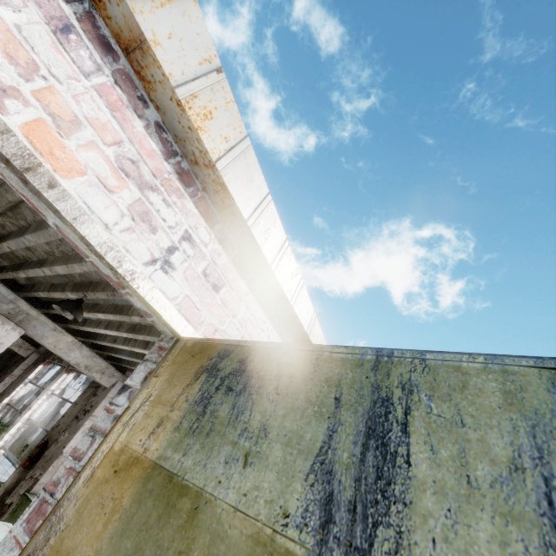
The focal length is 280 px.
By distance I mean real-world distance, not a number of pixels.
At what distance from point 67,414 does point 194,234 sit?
7945 millimetres

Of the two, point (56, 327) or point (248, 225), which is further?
point (56, 327)

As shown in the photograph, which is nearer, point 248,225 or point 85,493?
point 85,493

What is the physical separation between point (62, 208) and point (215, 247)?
1.16m

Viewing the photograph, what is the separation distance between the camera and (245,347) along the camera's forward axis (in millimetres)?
1692

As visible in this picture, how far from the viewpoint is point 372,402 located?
109 cm

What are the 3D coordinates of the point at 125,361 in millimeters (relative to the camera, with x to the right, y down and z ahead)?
(-3841, 2112, 7004)

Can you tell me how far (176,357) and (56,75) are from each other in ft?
5.89

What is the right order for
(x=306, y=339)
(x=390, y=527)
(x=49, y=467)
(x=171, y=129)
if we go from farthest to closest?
(x=49, y=467), (x=306, y=339), (x=171, y=129), (x=390, y=527)

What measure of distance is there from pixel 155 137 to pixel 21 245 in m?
3.34

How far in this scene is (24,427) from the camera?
7992 millimetres

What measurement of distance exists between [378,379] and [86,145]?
201 cm

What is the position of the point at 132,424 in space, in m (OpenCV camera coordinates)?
(-0.87, 0.88, 1.66)

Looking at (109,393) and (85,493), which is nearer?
(85,493)

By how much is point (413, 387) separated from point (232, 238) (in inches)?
80.2

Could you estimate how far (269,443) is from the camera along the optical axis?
1.17 meters

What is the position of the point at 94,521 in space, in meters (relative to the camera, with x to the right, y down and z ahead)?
(-0.85, 1.13, 1.29)

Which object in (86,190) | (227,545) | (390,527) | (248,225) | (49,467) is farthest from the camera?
(49,467)

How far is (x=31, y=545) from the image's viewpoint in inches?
55.1

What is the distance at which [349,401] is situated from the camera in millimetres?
1136

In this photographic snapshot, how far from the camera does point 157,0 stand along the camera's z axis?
178 centimetres

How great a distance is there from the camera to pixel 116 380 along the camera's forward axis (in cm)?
704

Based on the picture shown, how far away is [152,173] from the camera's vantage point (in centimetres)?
199
